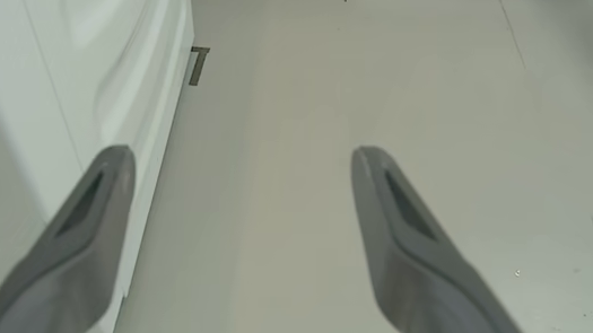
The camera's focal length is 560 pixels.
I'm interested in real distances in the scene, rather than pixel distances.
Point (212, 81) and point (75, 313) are 70.1 cm apart.
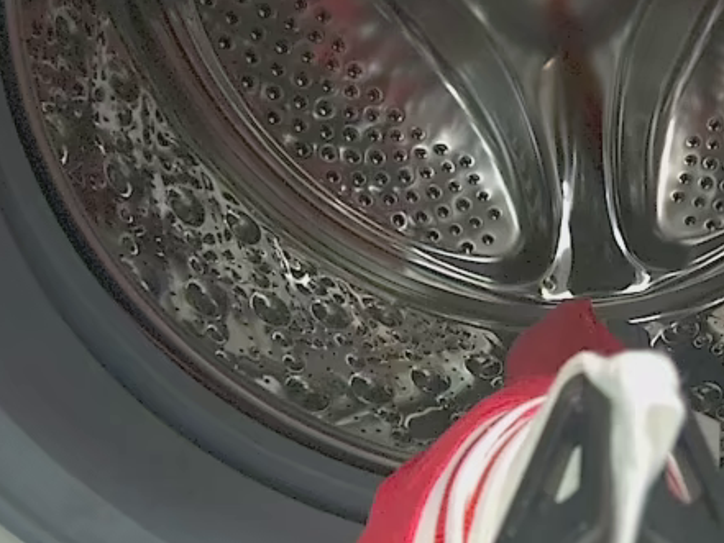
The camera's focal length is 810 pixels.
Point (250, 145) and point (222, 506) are 37.3 cm apart.
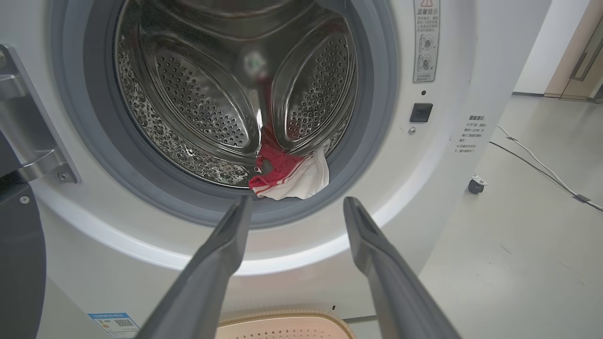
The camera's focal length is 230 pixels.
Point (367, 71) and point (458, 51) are 8.8 cm apart.
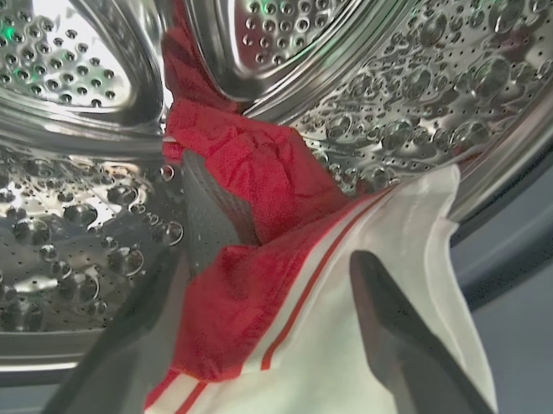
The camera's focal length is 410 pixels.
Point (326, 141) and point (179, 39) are 16.4 cm apart.
